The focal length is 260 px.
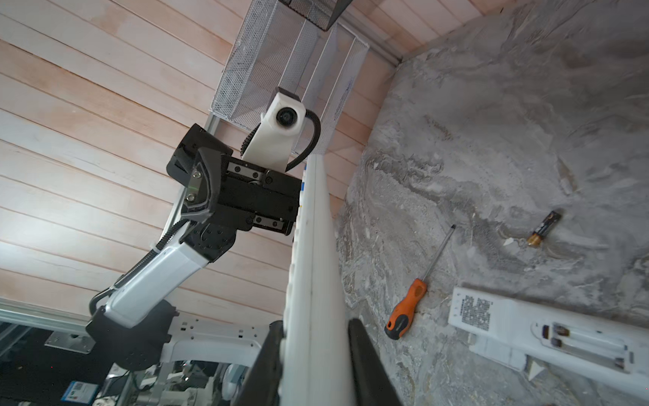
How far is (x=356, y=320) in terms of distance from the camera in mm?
93

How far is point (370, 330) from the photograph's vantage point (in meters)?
0.503

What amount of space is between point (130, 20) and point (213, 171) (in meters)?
0.671

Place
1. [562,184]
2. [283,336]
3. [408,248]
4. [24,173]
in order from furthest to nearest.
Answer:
[24,173] → [408,248] → [562,184] → [283,336]

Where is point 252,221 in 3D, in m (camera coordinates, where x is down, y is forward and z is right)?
(0.018, 0.270, -0.078)

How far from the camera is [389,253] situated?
0.529 meters

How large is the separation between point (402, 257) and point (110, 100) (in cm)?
77.5

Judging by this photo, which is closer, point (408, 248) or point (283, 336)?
point (283, 336)

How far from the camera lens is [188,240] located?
339 mm

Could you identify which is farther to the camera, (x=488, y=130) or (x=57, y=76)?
(x=57, y=76)

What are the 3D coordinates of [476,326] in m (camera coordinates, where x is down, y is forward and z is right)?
(0.139, 0.322, 0.182)

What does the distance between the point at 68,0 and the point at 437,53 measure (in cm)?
87.6

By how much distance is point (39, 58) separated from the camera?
0.547 metres

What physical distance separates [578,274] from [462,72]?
396 mm

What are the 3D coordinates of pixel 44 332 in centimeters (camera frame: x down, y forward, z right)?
(34.7, 70.3, -80.0)

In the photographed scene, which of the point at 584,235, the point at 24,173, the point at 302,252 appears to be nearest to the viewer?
the point at 302,252

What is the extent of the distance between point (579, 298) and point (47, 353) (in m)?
1.133

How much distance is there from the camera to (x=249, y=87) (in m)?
0.636

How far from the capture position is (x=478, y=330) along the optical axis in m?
0.320

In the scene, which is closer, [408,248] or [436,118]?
[408,248]

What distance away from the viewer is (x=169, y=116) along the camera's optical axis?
0.653 m

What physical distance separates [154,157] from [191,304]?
1.404ft

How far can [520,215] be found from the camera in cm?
33.9
